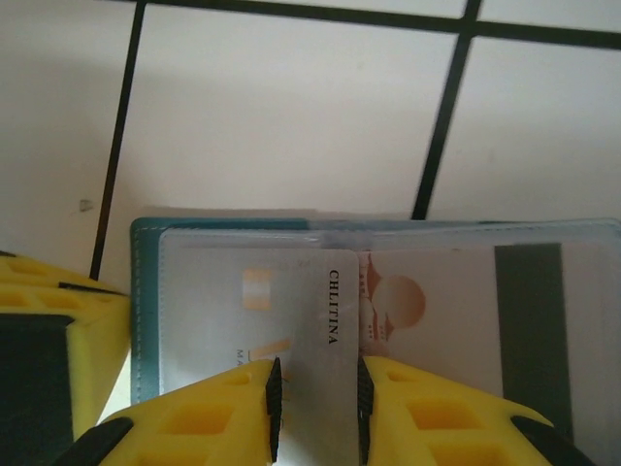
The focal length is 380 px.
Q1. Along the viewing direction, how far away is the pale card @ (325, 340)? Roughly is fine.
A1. From where the picture was taken, the pale card @ (325, 340) is about 99 mm away.

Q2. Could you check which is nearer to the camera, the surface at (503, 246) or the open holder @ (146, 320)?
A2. Between the surface at (503, 246) and the open holder @ (146, 320), the one that comes first in depth is the surface at (503, 246).

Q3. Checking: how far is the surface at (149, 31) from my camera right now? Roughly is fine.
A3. From the viewpoint of this photo, the surface at (149, 31) is 121 mm away.

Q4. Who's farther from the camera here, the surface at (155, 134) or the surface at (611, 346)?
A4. For the surface at (155, 134) versus the surface at (611, 346), the deeper object is the surface at (155, 134).

